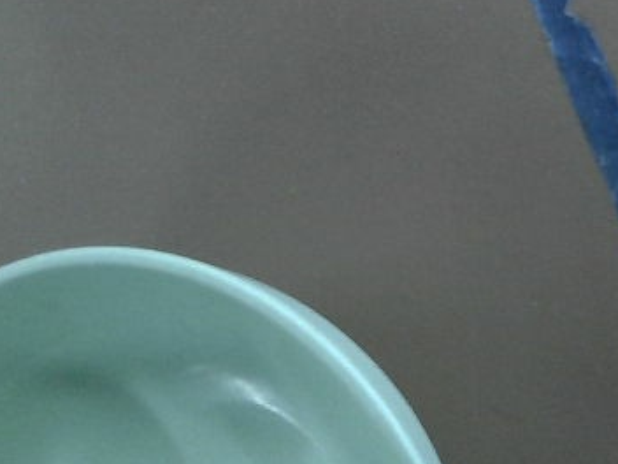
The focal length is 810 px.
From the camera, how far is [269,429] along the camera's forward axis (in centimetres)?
19.0

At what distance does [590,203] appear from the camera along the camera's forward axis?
0.561ft

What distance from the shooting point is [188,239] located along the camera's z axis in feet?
0.682

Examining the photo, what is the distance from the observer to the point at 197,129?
206mm

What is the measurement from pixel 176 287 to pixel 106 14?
0.308 feet

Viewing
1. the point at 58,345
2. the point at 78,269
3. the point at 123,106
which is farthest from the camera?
the point at 123,106

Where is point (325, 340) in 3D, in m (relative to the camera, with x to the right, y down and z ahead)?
(0.003, 0.020, 0.152)

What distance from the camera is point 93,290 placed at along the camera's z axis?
0.162 m

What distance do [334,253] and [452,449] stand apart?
0.171 feet

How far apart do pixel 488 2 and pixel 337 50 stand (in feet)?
0.122

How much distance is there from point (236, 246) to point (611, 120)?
3.69 inches

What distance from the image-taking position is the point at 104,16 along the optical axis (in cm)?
21.6

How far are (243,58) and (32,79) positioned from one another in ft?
0.205

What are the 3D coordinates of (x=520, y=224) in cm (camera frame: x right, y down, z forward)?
(4.7, -0.2, 17.7)

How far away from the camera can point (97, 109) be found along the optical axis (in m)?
0.217

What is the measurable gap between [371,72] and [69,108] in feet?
0.276

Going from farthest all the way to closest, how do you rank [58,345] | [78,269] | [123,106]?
[123,106] > [58,345] > [78,269]

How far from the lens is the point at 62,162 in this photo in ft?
0.728

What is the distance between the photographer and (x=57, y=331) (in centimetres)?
17.2

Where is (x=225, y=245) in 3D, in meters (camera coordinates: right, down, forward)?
(-0.020, 0.003, 0.204)

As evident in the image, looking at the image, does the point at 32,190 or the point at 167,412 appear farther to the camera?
the point at 32,190

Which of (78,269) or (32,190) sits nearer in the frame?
(78,269)
